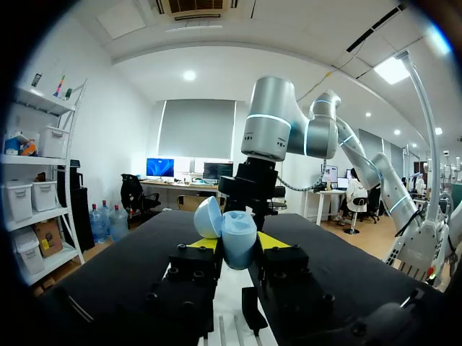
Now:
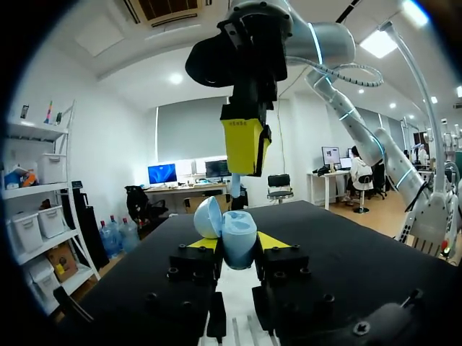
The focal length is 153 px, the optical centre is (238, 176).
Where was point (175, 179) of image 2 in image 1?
[171, 175]
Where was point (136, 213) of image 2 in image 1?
[129, 202]
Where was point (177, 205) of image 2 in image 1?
[170, 200]
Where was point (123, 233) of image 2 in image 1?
[112, 219]
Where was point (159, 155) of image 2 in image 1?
[160, 148]
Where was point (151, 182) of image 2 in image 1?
[148, 173]
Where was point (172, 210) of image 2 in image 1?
[164, 204]
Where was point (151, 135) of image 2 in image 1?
[155, 127]
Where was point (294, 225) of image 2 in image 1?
[285, 236]
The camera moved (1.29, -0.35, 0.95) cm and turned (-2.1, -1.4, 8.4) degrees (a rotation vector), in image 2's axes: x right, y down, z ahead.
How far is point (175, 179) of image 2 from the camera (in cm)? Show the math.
Match in image 1: (171, 175)
Lens distortion: small
Corrected for the turn = (171, 175) rotated by (2.1, 1.4, -8.4) degrees = (176, 179)
Shift in x = 176 − 175 = 1 px, too small to triangulate
Depth by eye ≈ 261.2 cm
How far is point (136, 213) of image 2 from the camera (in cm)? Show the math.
Match in image 1: (129, 202)
Lens distortion: too large to triangulate
Depth by eye ≈ 173.9 cm
